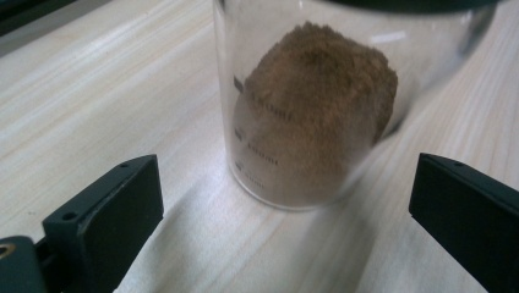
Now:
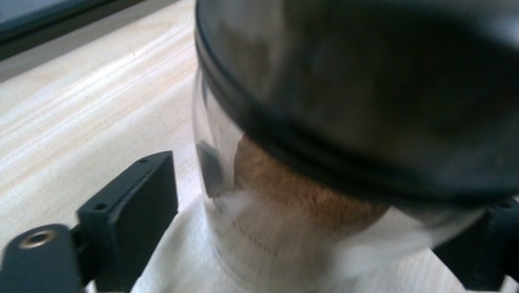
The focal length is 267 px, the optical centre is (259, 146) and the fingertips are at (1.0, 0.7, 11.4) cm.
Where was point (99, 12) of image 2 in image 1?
out of view
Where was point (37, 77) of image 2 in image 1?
[59, 37]
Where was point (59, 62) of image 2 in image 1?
[78, 23]
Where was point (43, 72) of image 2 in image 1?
[64, 33]
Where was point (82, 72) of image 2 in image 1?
[100, 31]
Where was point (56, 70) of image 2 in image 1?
[77, 30]
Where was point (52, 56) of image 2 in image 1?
[71, 18]
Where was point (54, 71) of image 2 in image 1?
[75, 31]
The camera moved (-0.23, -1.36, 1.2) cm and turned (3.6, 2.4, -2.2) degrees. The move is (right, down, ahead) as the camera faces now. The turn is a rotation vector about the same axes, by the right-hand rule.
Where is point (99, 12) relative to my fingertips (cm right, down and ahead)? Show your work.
Same point in image 1: out of view, so can't triangulate
Depth by eye ~ 15.3 cm
Right of the camera ~ -9.3 cm
Down from the camera ~ -7.8 cm
Offset = (right, down, depth) - fingertips = (-9.3, -7.8, 15.3) - (1.0, 0.7, 11.4) = (-10.3, -8.5, 3.9) cm
Would the fingertips close on that exact spot? no
